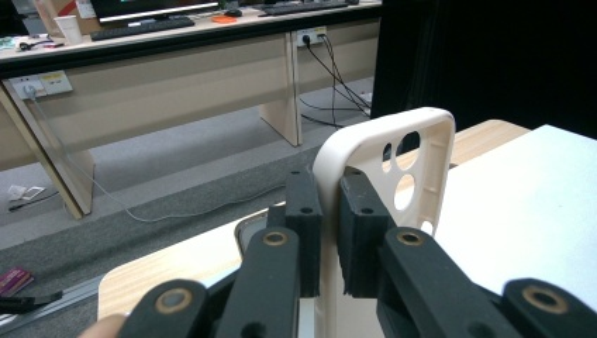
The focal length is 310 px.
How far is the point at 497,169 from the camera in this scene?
1.602ft

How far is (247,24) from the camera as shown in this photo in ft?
3.427

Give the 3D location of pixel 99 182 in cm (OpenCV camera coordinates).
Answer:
(-116.4, 7.6, 177.7)

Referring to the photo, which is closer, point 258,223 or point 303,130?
point 258,223

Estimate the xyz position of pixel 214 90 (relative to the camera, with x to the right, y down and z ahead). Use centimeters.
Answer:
(-42.6, -40.1, 156.1)

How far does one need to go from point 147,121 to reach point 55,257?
0.715 meters

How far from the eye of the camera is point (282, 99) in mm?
1763

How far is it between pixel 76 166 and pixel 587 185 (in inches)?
74.96

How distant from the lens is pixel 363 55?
1.807 m

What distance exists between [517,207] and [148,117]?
150.3 cm

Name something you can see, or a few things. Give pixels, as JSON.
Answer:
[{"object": "case", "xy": [394, 169]}]

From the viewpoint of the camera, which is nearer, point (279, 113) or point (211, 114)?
point (211, 114)

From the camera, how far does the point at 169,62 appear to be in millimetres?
1391

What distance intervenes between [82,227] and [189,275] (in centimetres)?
142.9

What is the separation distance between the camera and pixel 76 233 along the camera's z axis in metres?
1.441

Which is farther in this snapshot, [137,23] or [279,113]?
[279,113]

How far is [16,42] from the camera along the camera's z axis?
4.346 feet

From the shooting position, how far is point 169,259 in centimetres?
41.0
